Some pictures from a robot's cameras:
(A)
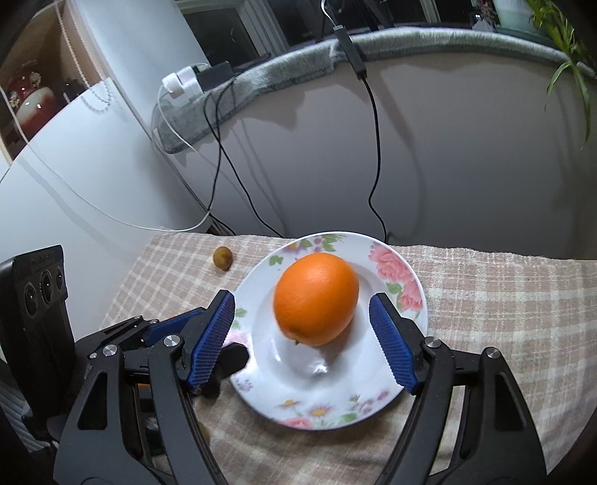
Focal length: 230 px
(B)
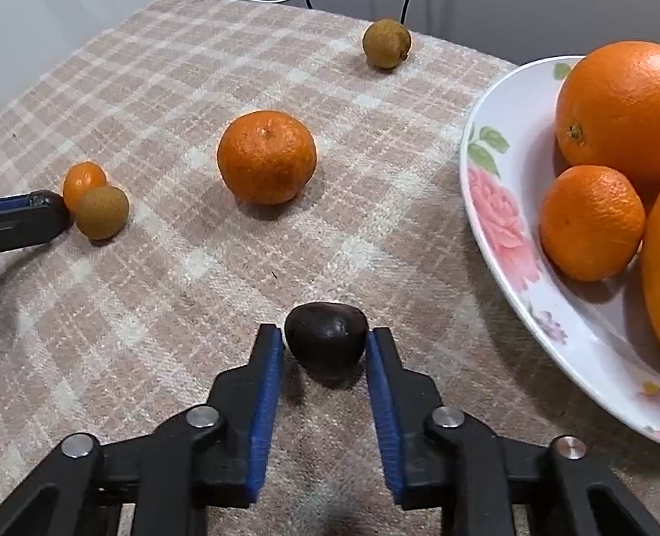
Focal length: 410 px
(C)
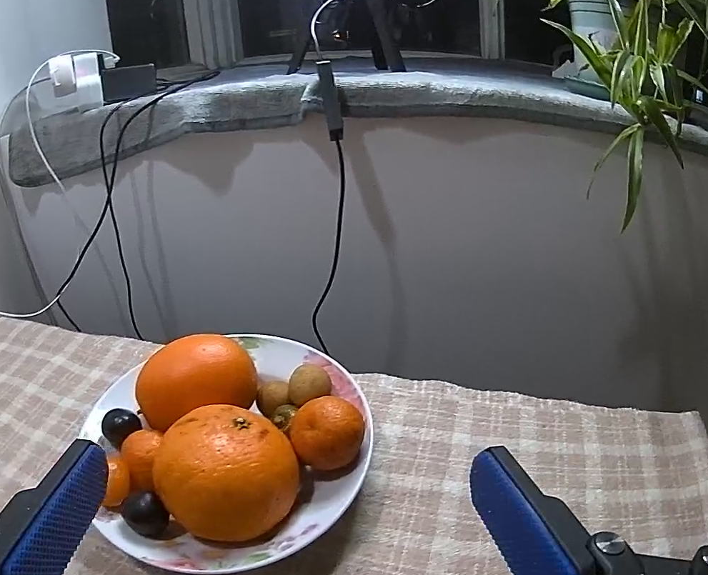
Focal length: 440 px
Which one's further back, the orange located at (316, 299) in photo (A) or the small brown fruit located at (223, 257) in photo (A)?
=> The small brown fruit
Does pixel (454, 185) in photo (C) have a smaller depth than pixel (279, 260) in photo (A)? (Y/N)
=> N
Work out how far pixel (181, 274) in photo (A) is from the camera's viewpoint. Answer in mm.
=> ~333mm
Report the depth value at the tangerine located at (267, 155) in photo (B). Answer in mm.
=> ~146mm
